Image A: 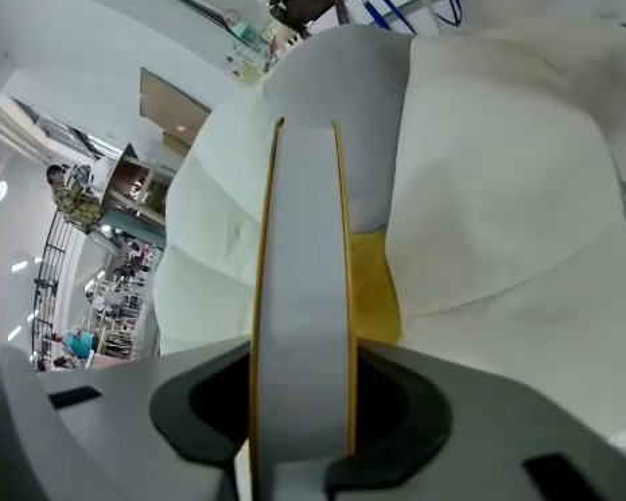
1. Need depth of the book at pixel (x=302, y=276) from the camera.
8.5 cm from the camera.
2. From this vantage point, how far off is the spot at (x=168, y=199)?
Roughly 46.3 cm from the viewpoint.
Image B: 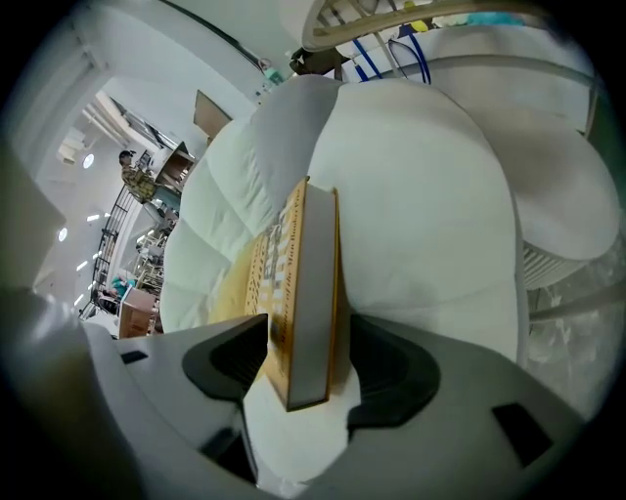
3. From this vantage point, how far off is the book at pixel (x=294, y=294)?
Approximately 8.1 cm.
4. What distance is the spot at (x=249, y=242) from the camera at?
It's roughly 42.4 cm from the lens.
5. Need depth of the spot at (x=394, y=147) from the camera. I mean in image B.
Roughly 8.0 cm.
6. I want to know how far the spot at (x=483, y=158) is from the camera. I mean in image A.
Roughly 10.8 cm.
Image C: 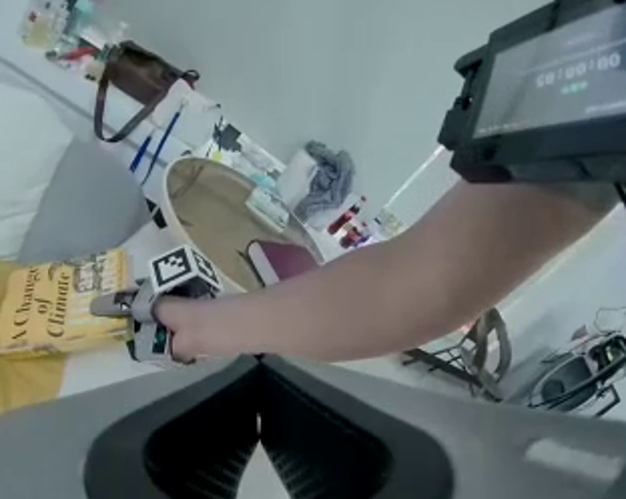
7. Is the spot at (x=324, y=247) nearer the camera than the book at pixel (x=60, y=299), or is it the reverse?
The closer one is the book at pixel (x=60, y=299).
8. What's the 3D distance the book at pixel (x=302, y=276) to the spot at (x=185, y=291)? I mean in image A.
Around 49.9 cm.
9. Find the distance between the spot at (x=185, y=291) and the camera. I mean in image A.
I'd estimate 45.9 cm.
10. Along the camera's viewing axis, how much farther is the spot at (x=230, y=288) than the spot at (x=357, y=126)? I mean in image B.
Looks like 25.4 cm.
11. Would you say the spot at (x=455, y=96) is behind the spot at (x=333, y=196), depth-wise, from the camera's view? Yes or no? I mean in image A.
yes
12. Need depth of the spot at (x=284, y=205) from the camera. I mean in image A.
Its depth is about 9.3 cm.
